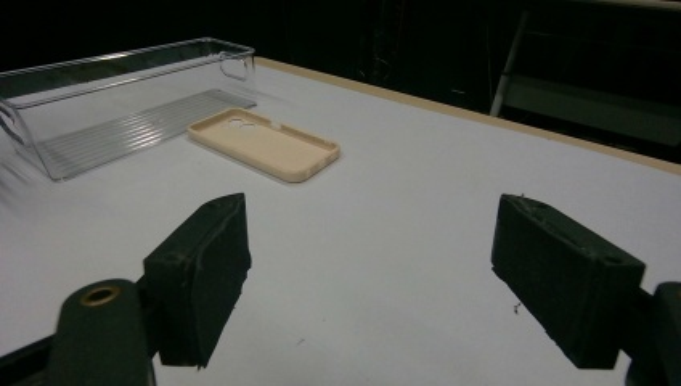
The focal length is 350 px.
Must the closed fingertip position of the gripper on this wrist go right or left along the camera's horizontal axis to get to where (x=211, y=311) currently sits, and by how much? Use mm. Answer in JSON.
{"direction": "left", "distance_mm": 35}

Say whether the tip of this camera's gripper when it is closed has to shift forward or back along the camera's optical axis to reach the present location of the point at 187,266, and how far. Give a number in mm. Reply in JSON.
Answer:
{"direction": "back", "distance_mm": 50}

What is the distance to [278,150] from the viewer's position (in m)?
0.378

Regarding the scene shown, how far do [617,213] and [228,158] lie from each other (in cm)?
36.9

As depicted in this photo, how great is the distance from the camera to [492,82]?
1738 mm

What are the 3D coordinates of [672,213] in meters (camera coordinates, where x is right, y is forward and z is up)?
(0.298, 0.311, -0.019)

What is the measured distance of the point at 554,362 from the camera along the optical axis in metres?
0.194

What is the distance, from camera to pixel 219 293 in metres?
0.074

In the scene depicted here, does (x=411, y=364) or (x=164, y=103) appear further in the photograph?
(x=164, y=103)

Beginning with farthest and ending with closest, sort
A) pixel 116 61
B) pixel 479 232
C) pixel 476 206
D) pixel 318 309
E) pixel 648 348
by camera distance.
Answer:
1. pixel 116 61
2. pixel 476 206
3. pixel 479 232
4. pixel 318 309
5. pixel 648 348

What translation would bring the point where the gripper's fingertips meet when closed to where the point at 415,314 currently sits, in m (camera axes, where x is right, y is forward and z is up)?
(0.038, 0.104, -0.069)

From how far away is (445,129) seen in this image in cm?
43.9

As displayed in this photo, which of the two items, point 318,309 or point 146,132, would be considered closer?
point 318,309

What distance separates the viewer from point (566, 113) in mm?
1468

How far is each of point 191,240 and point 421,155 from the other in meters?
0.338

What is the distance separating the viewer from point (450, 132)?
0.431m

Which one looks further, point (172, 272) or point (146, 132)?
point (146, 132)

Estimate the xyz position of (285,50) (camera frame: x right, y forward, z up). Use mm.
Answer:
(-251, 1589, 646)

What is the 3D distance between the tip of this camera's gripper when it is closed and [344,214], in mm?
181

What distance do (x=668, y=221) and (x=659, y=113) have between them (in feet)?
4.547

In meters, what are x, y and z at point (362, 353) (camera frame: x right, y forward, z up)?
(0.012, 0.194, -0.089)

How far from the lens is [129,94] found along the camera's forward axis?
0.347 metres

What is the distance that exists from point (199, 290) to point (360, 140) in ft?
1.155

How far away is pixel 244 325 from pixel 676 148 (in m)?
1.759

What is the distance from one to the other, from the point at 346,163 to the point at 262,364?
0.717 ft

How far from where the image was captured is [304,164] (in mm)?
355

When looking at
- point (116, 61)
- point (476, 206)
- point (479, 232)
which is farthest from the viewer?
point (116, 61)
